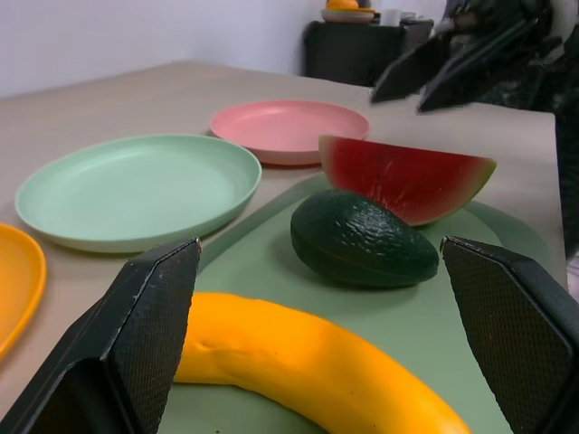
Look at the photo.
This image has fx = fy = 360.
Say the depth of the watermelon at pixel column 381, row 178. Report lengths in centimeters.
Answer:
27.1
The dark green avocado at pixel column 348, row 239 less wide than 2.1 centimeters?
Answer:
No
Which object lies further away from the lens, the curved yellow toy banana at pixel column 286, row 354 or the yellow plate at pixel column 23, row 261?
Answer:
yellow plate
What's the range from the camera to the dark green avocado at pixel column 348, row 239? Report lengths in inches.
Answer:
7.8
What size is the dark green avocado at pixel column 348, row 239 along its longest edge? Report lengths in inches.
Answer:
3.5
